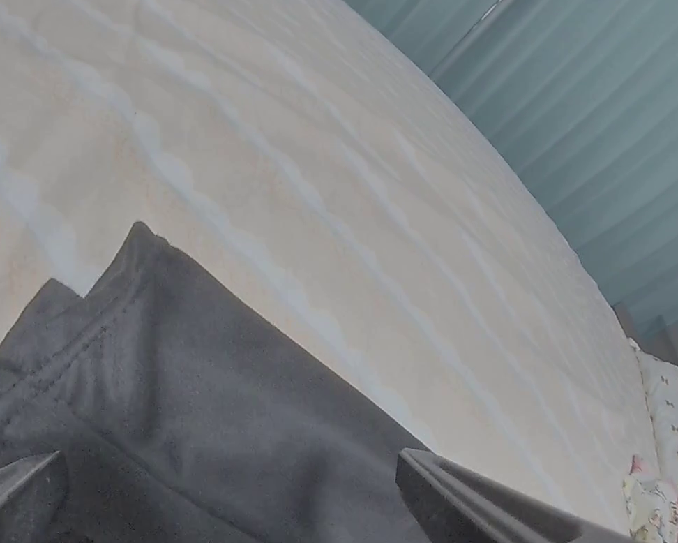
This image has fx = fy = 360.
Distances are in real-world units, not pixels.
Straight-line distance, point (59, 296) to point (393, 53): 41.7 in.
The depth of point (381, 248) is 10.6 in.
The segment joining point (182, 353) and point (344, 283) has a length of 4.7 in.
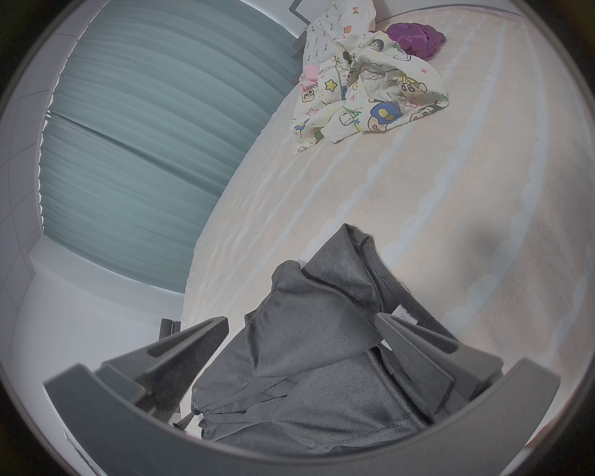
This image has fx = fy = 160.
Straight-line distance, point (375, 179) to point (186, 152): 62.7 in.
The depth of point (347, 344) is 4.3 in.
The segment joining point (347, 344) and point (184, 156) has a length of 66.0 in.
